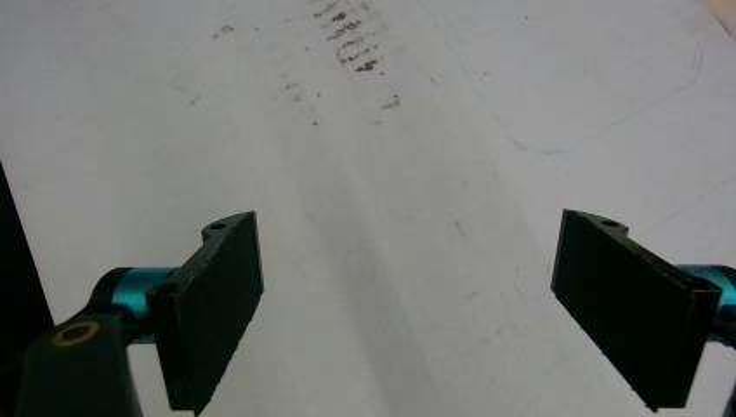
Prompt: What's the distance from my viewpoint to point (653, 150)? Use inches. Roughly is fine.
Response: ~10 inches

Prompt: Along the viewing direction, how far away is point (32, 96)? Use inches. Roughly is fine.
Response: ~10 inches

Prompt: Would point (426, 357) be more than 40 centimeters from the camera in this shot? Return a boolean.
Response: False

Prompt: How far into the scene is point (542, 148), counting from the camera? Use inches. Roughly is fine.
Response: ~10 inches

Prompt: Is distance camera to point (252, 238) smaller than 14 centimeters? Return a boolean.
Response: True

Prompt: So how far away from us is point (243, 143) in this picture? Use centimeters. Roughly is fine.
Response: ~25 centimeters

